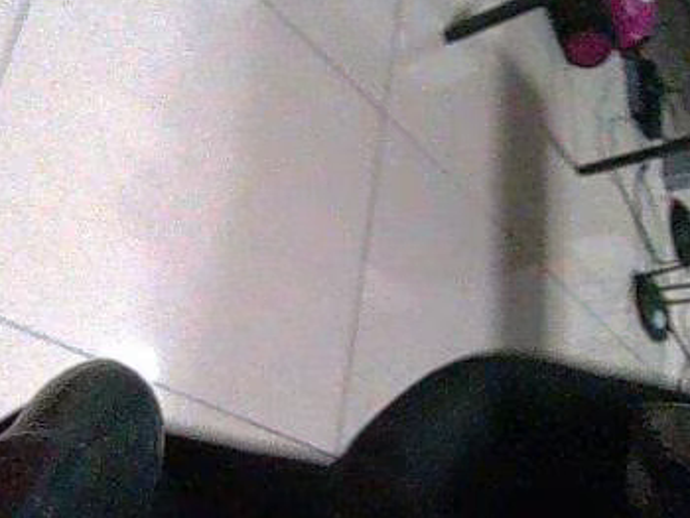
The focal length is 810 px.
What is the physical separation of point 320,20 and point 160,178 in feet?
1.35

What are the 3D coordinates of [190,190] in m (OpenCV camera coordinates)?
(-0.172, -0.076, 0.896)

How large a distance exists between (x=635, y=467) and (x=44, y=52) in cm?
78.9

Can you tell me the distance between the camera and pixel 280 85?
1052 millimetres

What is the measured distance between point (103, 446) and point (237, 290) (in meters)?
0.85

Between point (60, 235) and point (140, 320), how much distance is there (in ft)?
0.39

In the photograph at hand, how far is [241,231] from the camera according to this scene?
3.106ft

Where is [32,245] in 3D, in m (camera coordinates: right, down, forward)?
(-0.288, -0.012, 0.732)

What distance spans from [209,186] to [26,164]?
22.6cm

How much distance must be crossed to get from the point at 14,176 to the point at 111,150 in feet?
0.38

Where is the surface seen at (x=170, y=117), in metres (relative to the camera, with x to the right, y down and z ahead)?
(-0.193, -0.156, 0.894)

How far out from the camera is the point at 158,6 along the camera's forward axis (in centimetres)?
90.6

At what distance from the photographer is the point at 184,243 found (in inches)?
34.49

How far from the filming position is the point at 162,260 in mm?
848

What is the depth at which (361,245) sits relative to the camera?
113.3cm

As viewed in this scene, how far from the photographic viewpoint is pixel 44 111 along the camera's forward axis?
0.77 metres

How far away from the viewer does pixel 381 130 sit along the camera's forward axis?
1229 millimetres

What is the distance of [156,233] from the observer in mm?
851
